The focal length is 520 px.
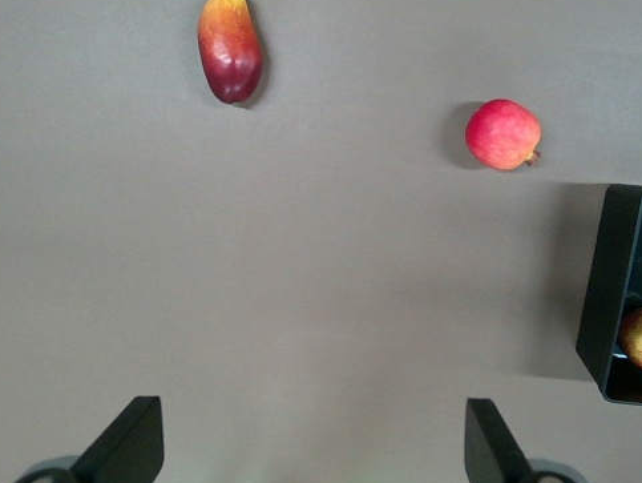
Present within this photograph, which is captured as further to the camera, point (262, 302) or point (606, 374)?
point (262, 302)

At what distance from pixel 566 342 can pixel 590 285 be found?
0.273 ft

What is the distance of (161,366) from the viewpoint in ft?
2.33

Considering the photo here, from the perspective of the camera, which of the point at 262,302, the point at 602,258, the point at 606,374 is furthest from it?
the point at 262,302

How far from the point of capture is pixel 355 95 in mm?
608

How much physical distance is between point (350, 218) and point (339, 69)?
17.9cm

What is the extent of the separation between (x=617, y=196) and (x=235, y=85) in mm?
450

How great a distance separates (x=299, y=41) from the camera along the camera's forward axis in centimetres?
60.1

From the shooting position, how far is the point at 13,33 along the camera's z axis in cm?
62.9

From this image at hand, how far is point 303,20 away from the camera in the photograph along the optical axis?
59.5 cm

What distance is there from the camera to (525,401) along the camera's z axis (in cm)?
67.3

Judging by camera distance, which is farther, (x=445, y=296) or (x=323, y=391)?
(x=323, y=391)

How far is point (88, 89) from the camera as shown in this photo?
0.64 meters

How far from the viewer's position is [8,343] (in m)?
0.72

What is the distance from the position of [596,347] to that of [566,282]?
8.7cm

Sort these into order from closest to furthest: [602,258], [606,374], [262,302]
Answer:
1. [606,374]
2. [602,258]
3. [262,302]

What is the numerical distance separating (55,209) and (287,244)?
0.996 feet

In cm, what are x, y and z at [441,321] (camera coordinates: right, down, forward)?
(15.6, 10.2, 65.9)

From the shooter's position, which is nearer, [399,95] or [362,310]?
[399,95]

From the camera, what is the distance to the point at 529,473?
0.369 ft

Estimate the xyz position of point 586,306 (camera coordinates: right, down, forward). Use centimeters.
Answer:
(33.3, 8.2, 62.9)

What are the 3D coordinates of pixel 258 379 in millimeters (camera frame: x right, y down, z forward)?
(-83, 185, 700)

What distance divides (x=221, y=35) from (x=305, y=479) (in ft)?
1.93
